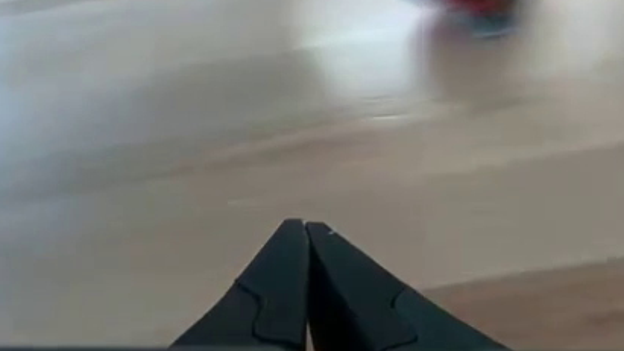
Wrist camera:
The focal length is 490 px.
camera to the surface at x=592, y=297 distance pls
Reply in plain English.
The estimated depth of the surface at x=592, y=297 from the camera is 15.8 centimeters.

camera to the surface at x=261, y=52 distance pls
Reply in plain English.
The estimated depth of the surface at x=261, y=52 from the camera is 24.3 centimeters.

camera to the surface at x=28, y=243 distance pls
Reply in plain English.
The estimated depth of the surface at x=28, y=243 from the camera is 17.4 centimeters.

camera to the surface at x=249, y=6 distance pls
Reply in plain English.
The estimated depth of the surface at x=249, y=6 from the camera is 27.0 centimeters.

